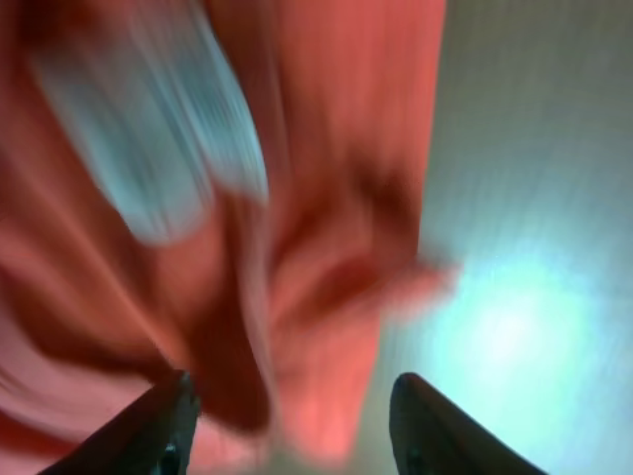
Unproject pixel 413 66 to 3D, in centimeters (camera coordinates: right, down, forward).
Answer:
(3.1, -5.5, 13.9)

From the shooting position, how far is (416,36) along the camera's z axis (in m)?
0.135

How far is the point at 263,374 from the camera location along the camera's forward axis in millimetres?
193

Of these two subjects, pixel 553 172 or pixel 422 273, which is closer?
pixel 553 172

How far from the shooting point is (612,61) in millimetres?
138

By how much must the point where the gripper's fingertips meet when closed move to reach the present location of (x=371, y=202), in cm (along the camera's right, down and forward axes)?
(2.6, -4.7, 6.5)

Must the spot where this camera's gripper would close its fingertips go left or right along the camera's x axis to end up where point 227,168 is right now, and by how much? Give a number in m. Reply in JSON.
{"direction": "left", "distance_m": 0.026}

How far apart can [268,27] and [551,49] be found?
89 mm

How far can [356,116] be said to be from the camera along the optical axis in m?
0.145

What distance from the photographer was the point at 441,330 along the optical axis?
0.186m

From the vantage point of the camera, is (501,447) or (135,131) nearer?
(501,447)

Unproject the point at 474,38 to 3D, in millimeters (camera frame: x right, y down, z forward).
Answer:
(50, -63, 138)

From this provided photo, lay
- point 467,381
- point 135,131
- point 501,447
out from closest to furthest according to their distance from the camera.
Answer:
1. point 501,447
2. point 135,131
3. point 467,381

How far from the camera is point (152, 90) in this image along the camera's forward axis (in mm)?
135

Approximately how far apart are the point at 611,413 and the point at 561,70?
0.156 metres

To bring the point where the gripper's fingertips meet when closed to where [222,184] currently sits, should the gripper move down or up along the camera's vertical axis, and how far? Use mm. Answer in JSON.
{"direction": "up", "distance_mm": 54}

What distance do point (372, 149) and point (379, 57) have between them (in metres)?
0.030

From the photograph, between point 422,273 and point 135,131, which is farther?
point 422,273

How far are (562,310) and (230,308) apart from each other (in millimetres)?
135

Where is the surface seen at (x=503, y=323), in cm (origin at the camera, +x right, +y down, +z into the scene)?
(7.7, 3.6, 18.3)

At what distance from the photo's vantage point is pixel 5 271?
0.165m

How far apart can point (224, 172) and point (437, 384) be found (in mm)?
135

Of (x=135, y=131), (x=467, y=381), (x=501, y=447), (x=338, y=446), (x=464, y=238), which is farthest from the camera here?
(x=338, y=446)

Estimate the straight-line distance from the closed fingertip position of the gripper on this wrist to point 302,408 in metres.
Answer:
0.123

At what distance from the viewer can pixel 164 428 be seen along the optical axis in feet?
0.243

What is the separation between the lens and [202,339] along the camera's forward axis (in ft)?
0.599

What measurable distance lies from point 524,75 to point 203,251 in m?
0.127
